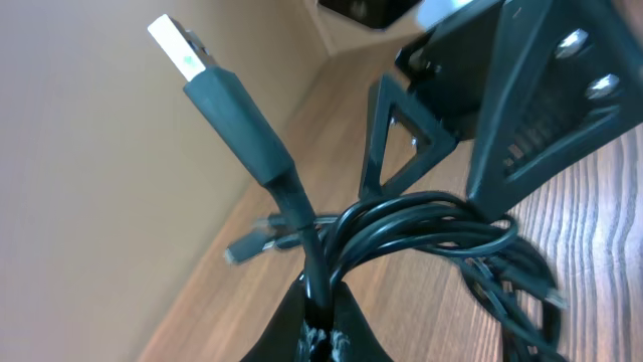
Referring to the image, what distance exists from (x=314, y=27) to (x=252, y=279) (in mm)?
732

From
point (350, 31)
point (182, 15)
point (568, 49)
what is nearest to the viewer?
point (568, 49)

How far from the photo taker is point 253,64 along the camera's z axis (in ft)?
2.538

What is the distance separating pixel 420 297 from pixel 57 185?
0.543 metres

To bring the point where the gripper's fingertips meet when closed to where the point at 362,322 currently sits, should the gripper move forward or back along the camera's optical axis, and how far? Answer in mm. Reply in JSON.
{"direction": "back", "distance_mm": 27}

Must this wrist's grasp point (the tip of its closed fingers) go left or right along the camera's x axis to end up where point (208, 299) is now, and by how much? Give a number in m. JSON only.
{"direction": "left", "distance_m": 0.200}

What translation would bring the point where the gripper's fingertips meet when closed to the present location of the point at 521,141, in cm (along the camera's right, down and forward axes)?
(7.2, -4.8, 2.0)

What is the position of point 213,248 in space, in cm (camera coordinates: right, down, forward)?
(-22.1, 13.6, 66.1)

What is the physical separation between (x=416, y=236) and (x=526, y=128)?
0.062m

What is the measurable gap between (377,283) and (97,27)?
587mm

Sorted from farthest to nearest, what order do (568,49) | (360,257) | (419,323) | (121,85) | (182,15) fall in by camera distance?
1. (182,15)
2. (121,85)
3. (419,323)
4. (568,49)
5. (360,257)

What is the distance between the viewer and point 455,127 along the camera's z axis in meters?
0.196

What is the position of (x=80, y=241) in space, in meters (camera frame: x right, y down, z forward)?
(-0.380, 0.094, 0.507)

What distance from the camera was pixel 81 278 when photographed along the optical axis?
50.9 cm

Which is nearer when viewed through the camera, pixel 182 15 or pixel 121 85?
pixel 121 85

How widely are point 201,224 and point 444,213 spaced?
2.135 feet

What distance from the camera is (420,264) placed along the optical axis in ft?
1.413

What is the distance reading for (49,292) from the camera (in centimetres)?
47.8

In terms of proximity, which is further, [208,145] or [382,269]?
[208,145]

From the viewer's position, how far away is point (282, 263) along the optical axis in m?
0.546

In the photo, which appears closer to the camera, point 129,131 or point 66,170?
point 66,170

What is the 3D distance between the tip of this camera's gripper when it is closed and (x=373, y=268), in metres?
0.383

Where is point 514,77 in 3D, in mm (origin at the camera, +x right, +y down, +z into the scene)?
(63, -34, 106)

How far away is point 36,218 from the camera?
46.4 cm

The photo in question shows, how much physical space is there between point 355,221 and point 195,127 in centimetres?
63.4

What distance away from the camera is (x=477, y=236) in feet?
0.309

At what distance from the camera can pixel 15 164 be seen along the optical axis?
446mm
